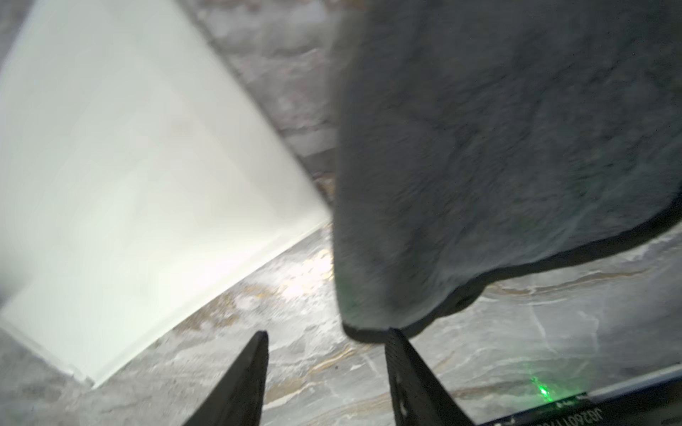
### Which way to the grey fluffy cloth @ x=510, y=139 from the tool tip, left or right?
right

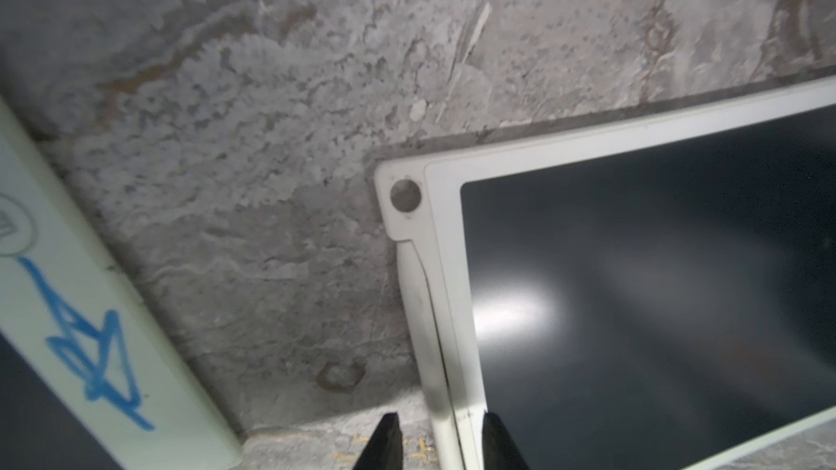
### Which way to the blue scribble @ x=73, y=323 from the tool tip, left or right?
left

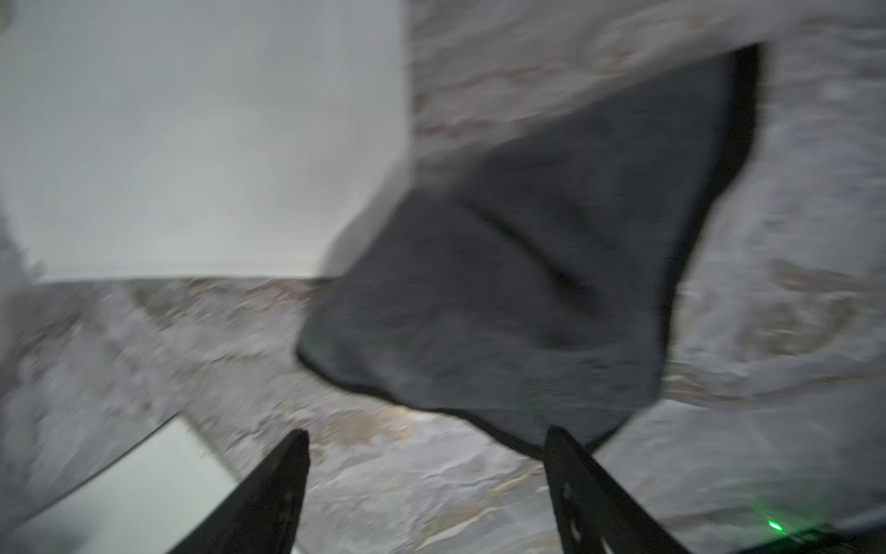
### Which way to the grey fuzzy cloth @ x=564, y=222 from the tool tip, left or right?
right

